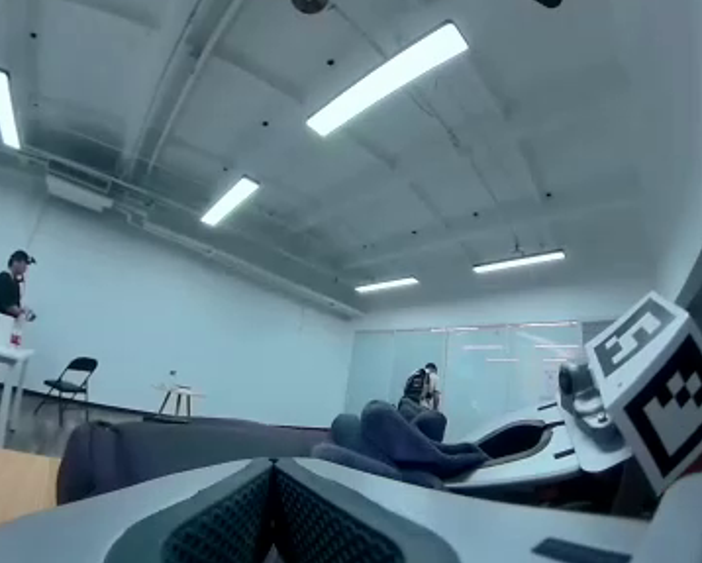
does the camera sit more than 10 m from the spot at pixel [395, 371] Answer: no
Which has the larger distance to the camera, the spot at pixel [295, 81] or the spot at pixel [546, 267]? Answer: My answer is the spot at pixel [546, 267].
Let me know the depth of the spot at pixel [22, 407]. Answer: The spot at pixel [22, 407] sits about 1.79 m away.
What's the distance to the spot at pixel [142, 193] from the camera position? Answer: About 3.45 m from the camera.
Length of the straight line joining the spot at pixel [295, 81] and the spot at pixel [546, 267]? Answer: Around 4.80 m.
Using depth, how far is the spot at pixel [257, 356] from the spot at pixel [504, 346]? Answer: roughly 4.28 m
